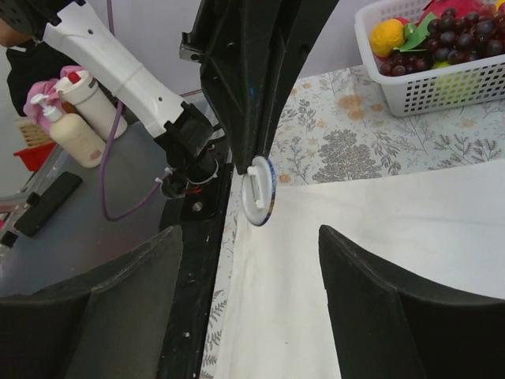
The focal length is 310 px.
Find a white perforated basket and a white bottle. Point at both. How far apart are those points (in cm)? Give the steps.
White perforated basket: pixel (476, 82), depth: about 44.8 cm
White bottle: pixel (71, 132), depth: about 68.5 cm
Gap in the image plane: about 73.2 cm
Depth gap = 68.5 - 44.8 = 23.7 cm
Total distance = sqrt(gap in the image plane^2 + depth gap^2) = sqrt(73.2^2 + 23.7^2) = 76.9 cm
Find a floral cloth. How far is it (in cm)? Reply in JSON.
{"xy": [339, 133], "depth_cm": 55.7}
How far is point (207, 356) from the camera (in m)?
0.394
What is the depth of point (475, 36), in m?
0.440
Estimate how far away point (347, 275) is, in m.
0.102
